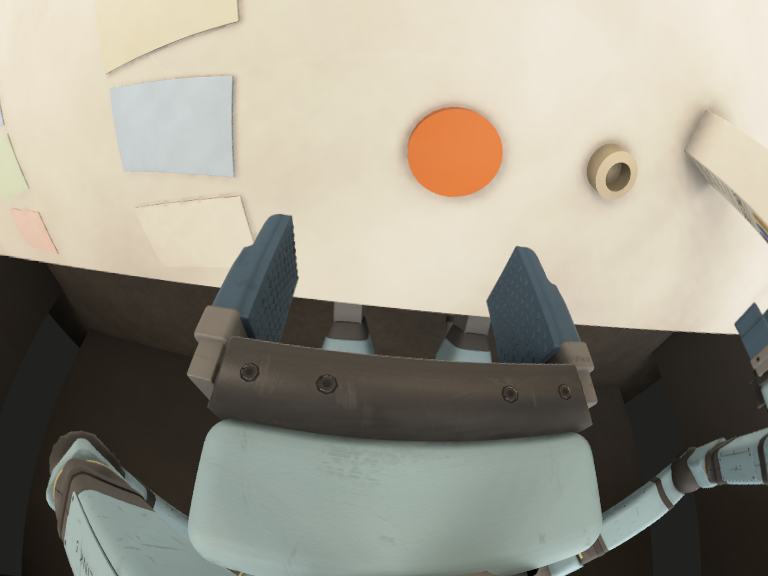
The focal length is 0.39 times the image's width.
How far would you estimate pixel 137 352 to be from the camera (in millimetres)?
2087

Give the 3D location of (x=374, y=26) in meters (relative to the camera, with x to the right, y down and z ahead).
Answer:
(-0.008, -0.209, 0.173)

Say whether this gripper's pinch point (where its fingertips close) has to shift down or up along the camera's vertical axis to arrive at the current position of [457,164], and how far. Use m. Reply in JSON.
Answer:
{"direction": "up", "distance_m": 0.103}

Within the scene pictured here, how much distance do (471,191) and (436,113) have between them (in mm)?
87

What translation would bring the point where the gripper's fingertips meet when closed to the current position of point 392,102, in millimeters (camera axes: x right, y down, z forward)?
(-1, -149, 93)

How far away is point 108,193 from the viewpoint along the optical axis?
0.892 feet

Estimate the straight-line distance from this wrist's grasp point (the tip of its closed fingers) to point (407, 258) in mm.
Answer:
228

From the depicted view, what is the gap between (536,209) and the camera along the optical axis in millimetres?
295

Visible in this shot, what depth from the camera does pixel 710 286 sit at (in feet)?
1.190

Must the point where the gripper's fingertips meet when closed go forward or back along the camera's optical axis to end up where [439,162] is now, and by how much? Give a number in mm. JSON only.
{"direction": "forward", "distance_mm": 125}

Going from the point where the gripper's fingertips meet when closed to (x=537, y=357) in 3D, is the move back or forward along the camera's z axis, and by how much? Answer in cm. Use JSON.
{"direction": "back", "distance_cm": 3.7}

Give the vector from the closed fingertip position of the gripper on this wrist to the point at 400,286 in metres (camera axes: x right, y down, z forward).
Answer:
(0.014, 0.010, 0.262)

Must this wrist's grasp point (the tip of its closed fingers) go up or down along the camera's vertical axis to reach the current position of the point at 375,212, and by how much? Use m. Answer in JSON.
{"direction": "up", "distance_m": 0.069}

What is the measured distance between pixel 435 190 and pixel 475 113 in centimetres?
8.6

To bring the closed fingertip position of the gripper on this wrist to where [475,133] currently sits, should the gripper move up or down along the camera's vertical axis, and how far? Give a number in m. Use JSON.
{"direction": "up", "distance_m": 0.125}

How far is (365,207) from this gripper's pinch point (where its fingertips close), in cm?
19.2

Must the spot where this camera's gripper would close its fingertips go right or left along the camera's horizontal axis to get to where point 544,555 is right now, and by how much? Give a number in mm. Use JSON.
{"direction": "right", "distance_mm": 25}

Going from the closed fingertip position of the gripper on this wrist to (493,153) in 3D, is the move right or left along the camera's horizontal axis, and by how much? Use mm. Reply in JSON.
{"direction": "right", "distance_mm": 93}

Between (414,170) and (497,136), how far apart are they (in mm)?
85

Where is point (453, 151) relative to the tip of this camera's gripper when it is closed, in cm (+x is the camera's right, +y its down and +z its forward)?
(5.5, -11.2, 11.5)
